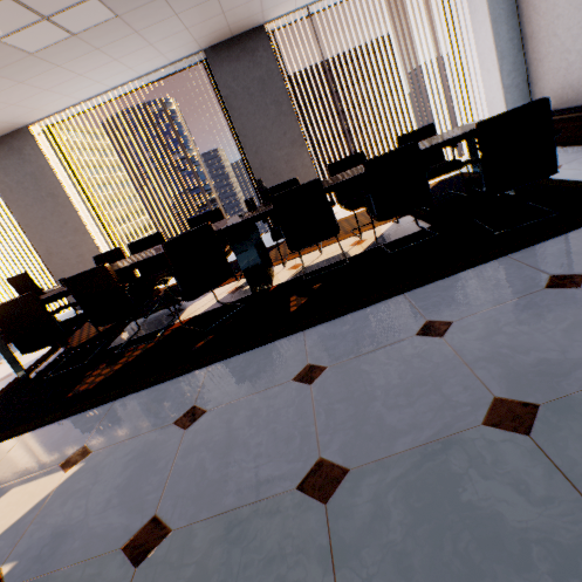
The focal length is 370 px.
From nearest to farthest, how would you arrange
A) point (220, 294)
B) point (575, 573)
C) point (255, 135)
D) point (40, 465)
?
1. point (575, 573)
2. point (40, 465)
3. point (220, 294)
4. point (255, 135)

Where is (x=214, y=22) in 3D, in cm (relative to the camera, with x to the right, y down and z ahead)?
(-98, -350, 490)

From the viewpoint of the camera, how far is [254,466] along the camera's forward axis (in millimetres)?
1659

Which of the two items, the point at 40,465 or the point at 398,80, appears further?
the point at 398,80

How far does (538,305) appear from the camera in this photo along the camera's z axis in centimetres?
190

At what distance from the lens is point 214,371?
2647 mm

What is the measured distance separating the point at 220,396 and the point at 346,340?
843 mm

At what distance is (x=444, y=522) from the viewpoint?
3.69 feet

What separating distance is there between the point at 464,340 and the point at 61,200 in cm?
676

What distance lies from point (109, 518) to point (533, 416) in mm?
1828

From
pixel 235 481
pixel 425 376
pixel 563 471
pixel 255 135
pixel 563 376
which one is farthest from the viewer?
pixel 255 135

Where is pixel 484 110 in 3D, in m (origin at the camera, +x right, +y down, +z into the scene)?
(3.27, -3.04, 6.15)

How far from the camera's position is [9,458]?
266cm

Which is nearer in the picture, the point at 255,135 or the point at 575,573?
the point at 575,573

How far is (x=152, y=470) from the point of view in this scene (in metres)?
1.92

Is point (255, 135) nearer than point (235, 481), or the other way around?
point (235, 481)

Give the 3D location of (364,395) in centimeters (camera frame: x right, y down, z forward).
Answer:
(36, 50, 180)

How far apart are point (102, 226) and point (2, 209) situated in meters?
72.7

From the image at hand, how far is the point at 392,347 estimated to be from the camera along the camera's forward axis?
2.07 metres

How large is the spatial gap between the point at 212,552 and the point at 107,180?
86935mm

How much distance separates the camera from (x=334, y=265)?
148 inches

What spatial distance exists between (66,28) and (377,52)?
206ft

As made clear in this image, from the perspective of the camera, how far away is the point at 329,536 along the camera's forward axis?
1.23 m
